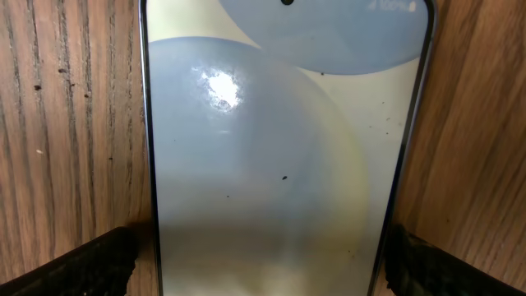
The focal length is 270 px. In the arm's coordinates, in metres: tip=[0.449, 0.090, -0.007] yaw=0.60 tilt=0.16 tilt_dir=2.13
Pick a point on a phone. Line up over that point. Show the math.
Phone: at (283, 78)
Spot straight below the gripper: (261, 242)
Gap right in the image ≈ 0.005 m
Gap up in the image ≈ 0.057 m
Image right, in the arm's axes = (cos(yaw), sin(yaw)) = (cos(0.60), sin(0.60)) = (0.825, 0.565)
Image up, in the arm's axes = (-sin(yaw), cos(yaw)) = (-0.565, 0.825)
Move = gap right * image right + gap up * image up = 0.005 * (0.825, 0.565) + 0.057 * (-0.565, 0.825) = (-0.028, 0.050) m
Target = tip + move = (0.449, 0.090) + (-0.028, 0.050) = (0.421, 0.140) m
Distance to move = sqrt((-0.028)^2 + 0.050^2) = 0.057 m
Lined up to begin with (within 0.02 m)? 0.057 >= 0.02, so no
